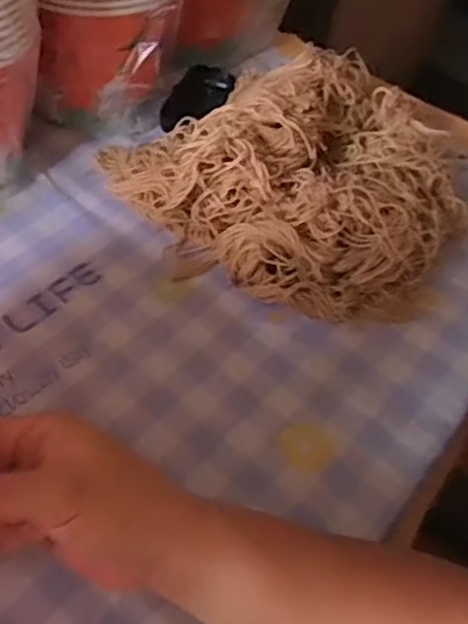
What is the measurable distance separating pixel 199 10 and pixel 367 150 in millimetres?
238

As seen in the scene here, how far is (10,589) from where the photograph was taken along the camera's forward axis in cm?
38.3

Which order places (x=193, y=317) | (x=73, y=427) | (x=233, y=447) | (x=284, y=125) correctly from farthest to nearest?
(x=284, y=125)
(x=193, y=317)
(x=233, y=447)
(x=73, y=427)

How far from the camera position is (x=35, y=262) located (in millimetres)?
530

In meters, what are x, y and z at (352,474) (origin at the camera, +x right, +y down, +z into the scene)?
(0.075, 0.105, 0.473)

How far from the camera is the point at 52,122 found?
64.1 centimetres

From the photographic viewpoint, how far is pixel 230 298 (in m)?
0.54

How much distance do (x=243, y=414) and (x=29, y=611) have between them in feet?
0.61

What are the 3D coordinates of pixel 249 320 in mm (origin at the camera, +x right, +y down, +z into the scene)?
(9, 5, 536)

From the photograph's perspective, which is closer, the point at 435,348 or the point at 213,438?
the point at 213,438

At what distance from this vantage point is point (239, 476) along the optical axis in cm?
46.2

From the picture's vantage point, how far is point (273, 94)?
0.60 metres

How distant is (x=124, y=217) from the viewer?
578 millimetres

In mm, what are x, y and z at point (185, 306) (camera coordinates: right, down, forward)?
(-40, -6, 531)

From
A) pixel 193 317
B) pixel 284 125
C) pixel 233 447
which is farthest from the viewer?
pixel 284 125

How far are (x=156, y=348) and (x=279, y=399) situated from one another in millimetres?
94

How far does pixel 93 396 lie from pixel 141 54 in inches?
12.35

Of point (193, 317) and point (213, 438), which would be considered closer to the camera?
point (213, 438)

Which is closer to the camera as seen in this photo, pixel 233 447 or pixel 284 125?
pixel 233 447

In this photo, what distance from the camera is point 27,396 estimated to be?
1.517 feet

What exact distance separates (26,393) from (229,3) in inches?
18.99

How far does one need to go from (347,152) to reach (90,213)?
246mm

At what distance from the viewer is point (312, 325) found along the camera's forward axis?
0.54m
